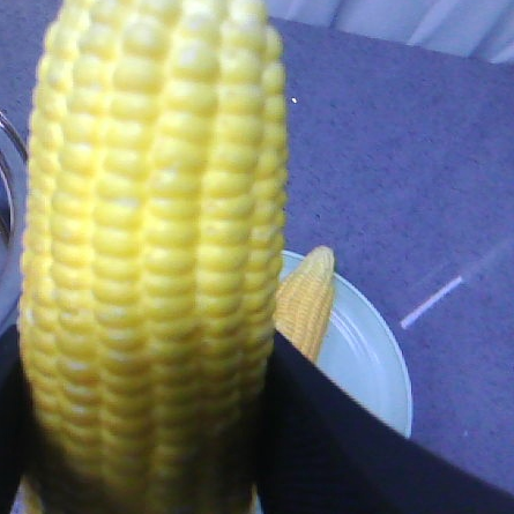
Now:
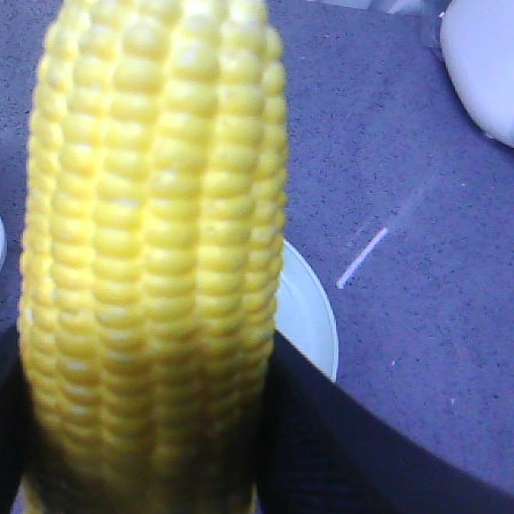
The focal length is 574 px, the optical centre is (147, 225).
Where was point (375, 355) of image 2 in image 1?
[449, 427]
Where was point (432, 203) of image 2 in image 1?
out of view
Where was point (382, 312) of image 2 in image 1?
[460, 382]
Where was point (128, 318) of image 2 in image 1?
moved
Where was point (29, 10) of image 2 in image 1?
hidden
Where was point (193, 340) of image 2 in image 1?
moved
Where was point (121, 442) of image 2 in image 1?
moved
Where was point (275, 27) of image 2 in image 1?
[369, 70]
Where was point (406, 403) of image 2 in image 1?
hidden
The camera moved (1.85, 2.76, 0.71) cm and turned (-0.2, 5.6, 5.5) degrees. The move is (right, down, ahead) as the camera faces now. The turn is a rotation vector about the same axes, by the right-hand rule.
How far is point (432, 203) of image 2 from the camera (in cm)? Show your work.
In image 1: out of view, so can't triangulate
Depth by eye ~ 51.1 cm
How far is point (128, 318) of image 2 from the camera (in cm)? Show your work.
In image 1: it moved, so can't triangulate
Depth by eye ~ 8.5 cm
